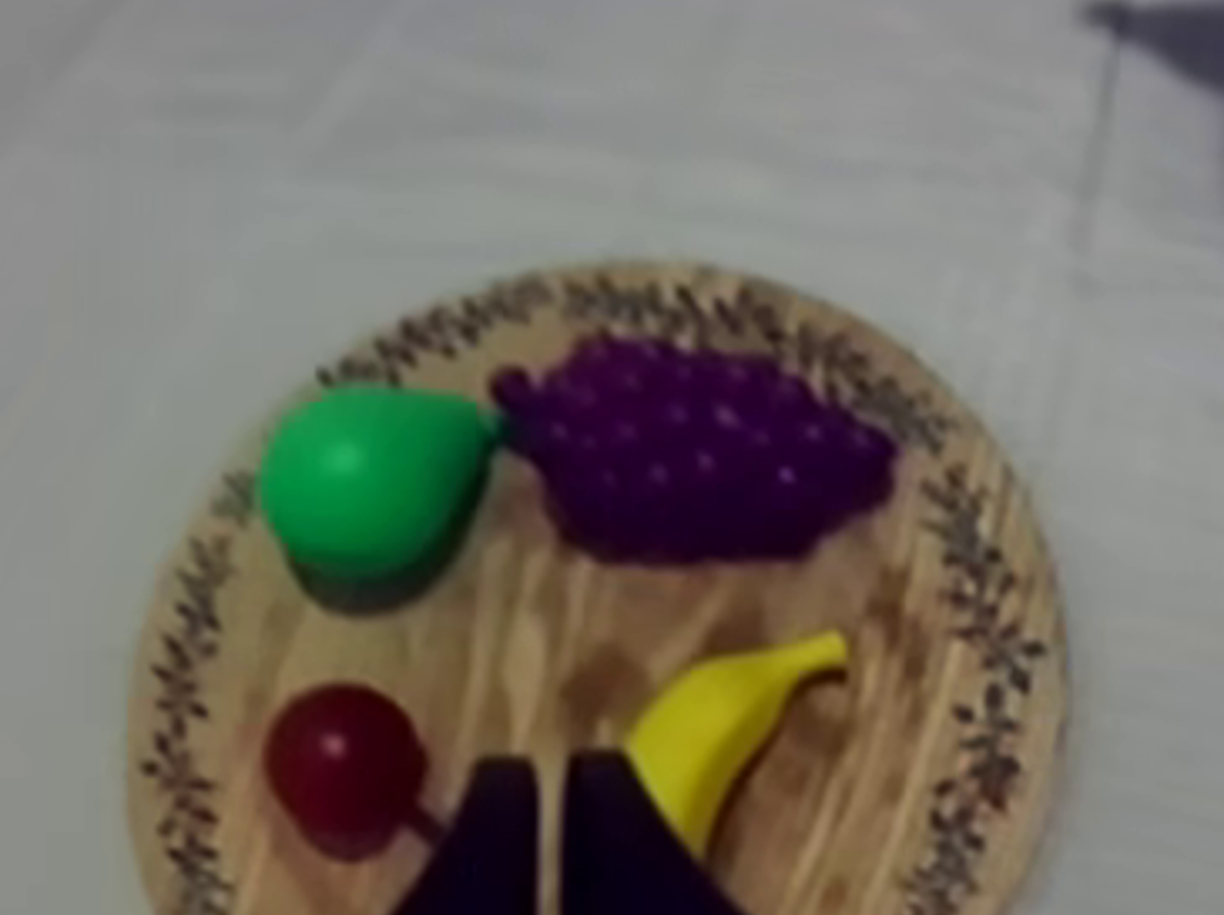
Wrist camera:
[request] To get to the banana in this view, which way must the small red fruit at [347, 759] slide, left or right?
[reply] right
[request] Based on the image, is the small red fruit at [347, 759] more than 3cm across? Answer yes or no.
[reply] Yes
